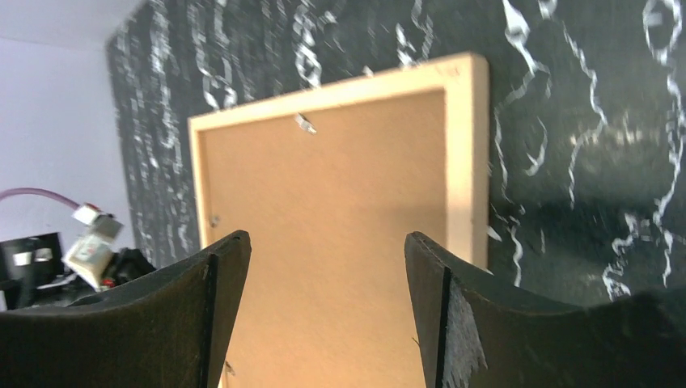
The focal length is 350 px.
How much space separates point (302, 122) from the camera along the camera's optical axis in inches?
11.20

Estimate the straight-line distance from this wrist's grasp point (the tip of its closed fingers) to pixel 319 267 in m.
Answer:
0.16

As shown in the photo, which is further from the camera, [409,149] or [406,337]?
[406,337]

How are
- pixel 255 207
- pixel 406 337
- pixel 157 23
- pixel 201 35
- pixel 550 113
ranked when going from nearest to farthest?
pixel 550 113 < pixel 406 337 < pixel 255 207 < pixel 201 35 < pixel 157 23

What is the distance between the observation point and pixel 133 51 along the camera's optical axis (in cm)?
56.0

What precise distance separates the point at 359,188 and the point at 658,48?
17.1cm

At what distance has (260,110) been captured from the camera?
0.30 meters

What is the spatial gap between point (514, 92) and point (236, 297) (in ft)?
0.54

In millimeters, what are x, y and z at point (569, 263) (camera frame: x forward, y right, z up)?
(172, 112, -32)

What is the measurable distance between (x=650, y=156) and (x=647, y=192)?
16 mm

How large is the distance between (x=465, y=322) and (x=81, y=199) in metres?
0.79

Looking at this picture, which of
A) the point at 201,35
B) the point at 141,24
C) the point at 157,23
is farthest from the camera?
the point at 141,24

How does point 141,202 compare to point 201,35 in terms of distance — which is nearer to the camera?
point 201,35

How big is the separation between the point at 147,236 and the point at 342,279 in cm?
49.5

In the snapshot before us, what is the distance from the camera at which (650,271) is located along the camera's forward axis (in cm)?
15.1

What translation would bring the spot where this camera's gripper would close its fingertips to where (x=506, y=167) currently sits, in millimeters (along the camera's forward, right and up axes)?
(39, 95, 34)

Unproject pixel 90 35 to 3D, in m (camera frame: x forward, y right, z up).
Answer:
(0.612, -0.447, 0.286)

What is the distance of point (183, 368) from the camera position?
8.6 centimetres

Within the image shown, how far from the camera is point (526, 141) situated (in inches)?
7.05

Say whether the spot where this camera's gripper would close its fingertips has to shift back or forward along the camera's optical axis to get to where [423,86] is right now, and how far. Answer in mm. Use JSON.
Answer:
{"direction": "forward", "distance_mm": 45}

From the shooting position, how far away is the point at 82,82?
0.67 m

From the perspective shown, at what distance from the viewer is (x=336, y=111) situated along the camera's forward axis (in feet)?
0.84

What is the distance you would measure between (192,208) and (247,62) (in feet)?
0.75

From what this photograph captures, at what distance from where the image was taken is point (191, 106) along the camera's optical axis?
0.44 m

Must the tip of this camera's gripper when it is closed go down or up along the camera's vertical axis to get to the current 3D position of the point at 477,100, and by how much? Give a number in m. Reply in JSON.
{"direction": "up", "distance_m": 0.068}

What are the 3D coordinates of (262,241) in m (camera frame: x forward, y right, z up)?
(0.352, -0.081, -0.044)

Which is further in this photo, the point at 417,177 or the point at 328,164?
the point at 328,164
